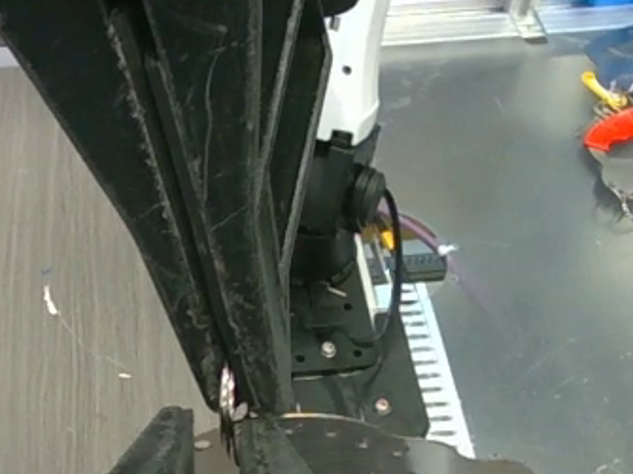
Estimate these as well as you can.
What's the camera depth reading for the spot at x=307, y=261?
57.8 cm
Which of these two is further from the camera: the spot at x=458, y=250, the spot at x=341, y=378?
the spot at x=458, y=250
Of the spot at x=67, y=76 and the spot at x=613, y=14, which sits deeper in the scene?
the spot at x=613, y=14
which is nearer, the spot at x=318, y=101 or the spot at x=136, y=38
the spot at x=136, y=38
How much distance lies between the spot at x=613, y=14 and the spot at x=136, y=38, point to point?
82.2 cm
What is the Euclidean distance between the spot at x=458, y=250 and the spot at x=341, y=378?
15.3 cm
